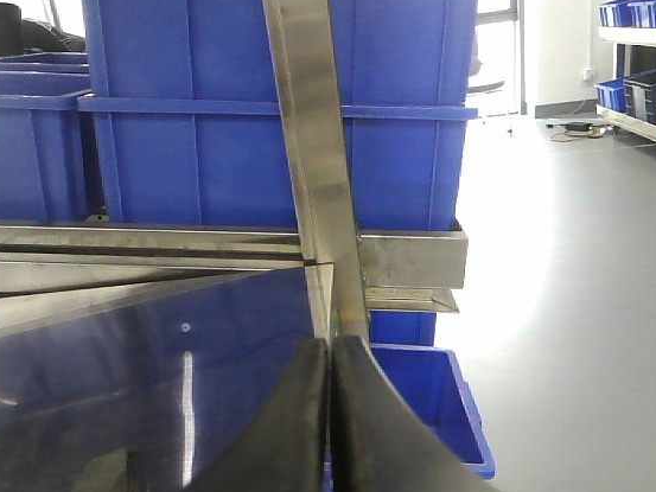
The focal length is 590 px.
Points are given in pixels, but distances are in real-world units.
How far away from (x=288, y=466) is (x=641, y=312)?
7.365 feet

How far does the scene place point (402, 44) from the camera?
2.281ft

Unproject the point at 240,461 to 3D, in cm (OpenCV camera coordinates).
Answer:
(-1.1, 2.7, 7.6)

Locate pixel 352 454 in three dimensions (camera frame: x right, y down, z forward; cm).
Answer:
(0.4, 3.0, 8.7)

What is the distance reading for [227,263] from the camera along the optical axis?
2.315 ft

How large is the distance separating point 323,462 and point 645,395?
1815 millimetres

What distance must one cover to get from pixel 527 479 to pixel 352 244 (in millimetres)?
1022

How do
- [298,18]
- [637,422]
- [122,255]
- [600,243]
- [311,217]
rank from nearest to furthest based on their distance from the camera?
1. [298,18]
2. [311,217]
3. [122,255]
4. [637,422]
5. [600,243]

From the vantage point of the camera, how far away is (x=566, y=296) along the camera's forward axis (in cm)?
219.9

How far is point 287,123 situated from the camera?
2.074ft

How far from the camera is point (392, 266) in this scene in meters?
0.748

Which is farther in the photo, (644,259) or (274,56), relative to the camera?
(644,259)

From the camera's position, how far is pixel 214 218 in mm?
763

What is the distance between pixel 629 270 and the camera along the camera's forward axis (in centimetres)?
232.6

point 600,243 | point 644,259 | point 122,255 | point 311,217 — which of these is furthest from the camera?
point 600,243

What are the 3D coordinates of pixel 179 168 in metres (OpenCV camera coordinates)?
(-0.185, -0.097, 0.744)

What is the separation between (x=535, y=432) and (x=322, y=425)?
1.629 meters

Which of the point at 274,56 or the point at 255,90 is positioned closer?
the point at 274,56

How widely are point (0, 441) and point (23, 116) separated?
44.6 centimetres

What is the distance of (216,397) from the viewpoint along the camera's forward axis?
1.488ft

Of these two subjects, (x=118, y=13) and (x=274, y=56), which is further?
(x=118, y=13)

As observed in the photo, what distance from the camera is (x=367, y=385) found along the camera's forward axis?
0.097m

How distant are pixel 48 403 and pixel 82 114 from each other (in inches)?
16.84
